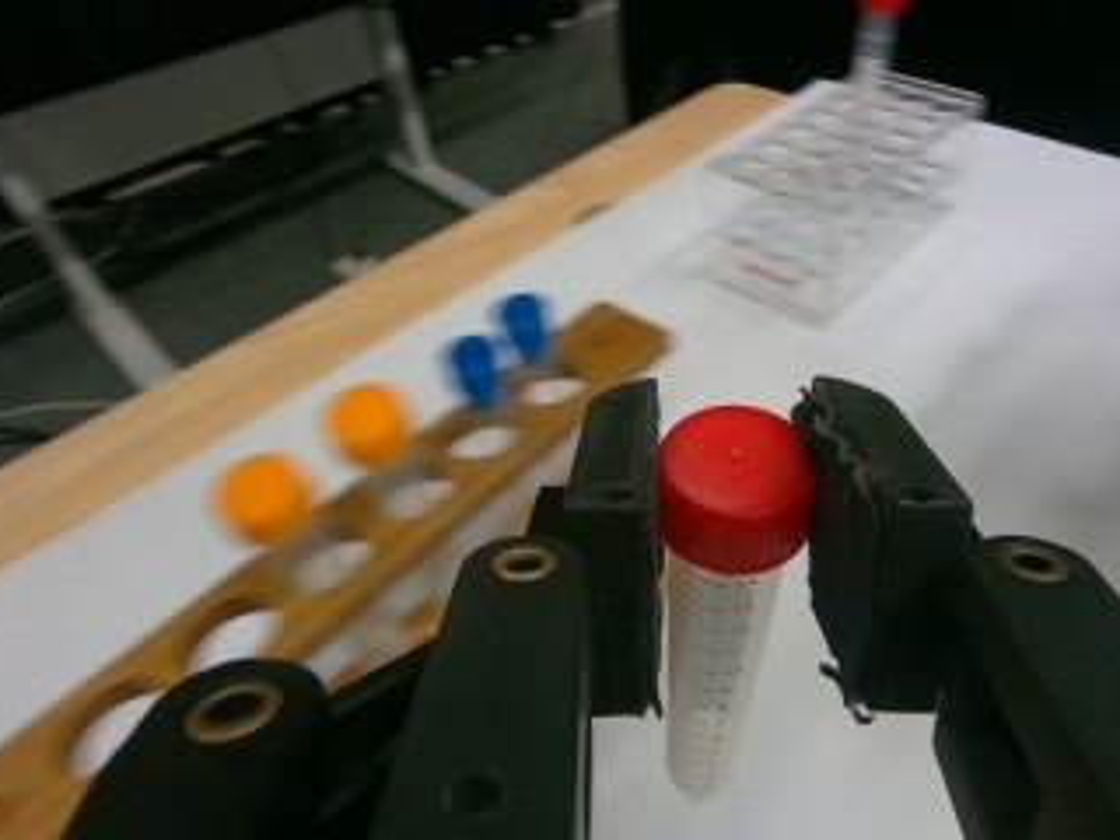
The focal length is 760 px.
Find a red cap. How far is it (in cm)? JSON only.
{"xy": [736, 481], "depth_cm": 8.5}
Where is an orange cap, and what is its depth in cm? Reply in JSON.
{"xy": [260, 495], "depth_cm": 17.7}
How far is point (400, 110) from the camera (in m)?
1.714
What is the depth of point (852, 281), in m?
0.435
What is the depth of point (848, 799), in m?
0.242
